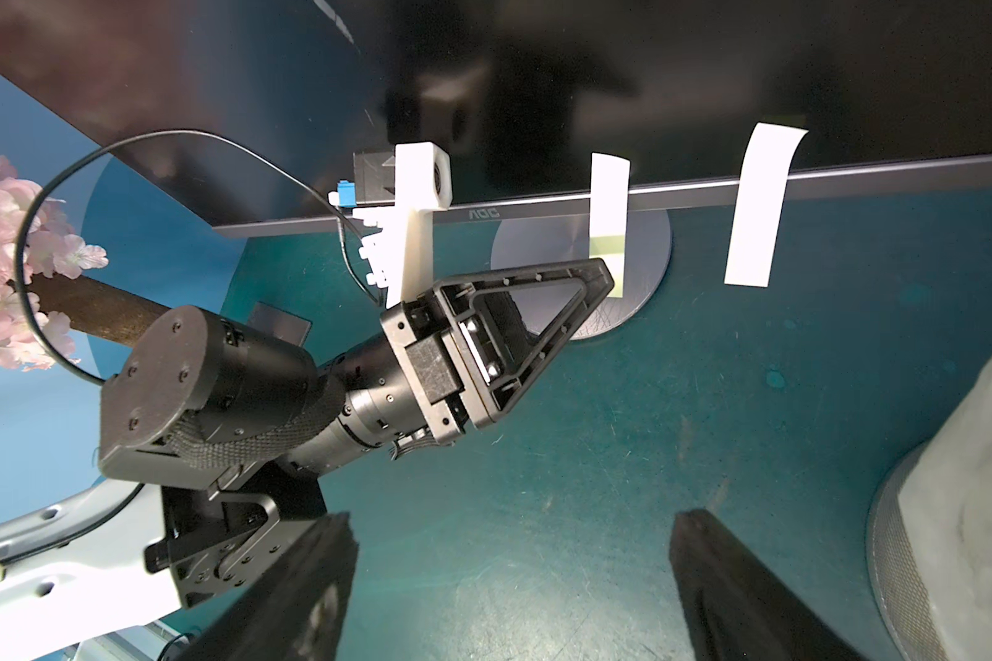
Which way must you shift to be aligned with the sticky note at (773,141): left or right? Right.
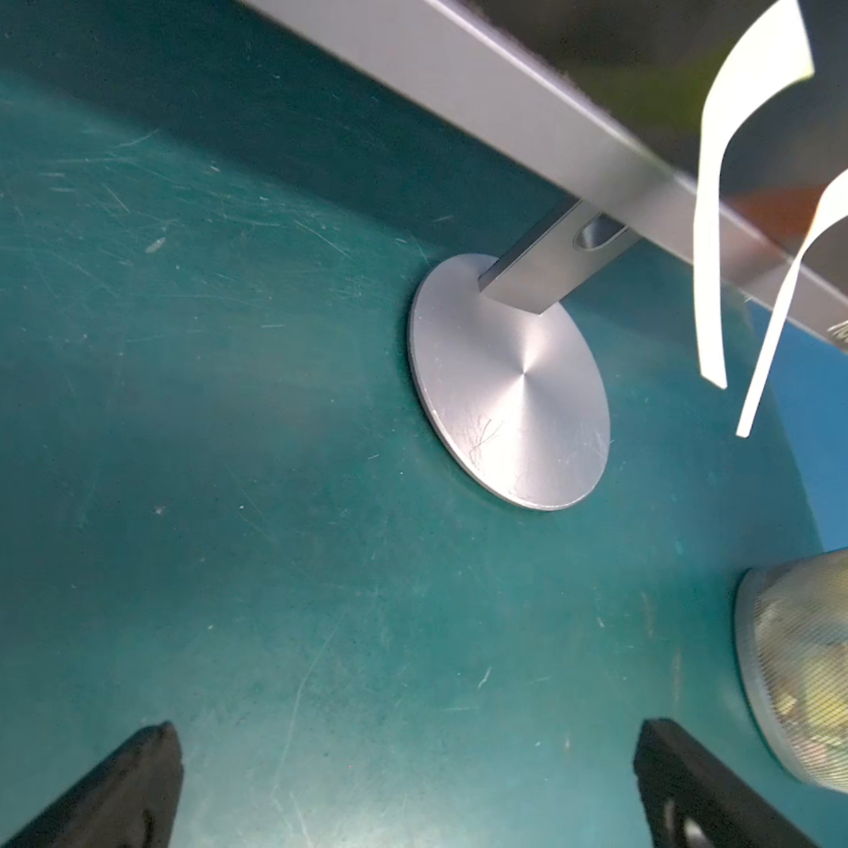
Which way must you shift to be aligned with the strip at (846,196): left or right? Right.
